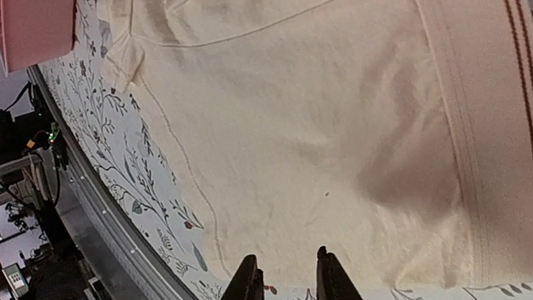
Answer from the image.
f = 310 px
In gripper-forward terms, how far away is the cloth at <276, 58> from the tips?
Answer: 7.0 centimetres
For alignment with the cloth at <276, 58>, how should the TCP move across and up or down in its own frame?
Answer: left by 0.5 centimetres, then up by 4.9 centimetres
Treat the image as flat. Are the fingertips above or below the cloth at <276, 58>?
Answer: below
